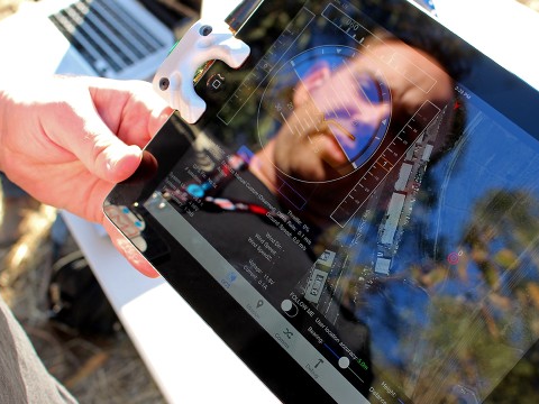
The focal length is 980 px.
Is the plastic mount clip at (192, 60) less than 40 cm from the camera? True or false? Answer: False
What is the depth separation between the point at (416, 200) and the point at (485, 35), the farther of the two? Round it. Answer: 21 cm
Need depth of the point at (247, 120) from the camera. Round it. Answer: 55 cm
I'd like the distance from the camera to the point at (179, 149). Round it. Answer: 56 cm
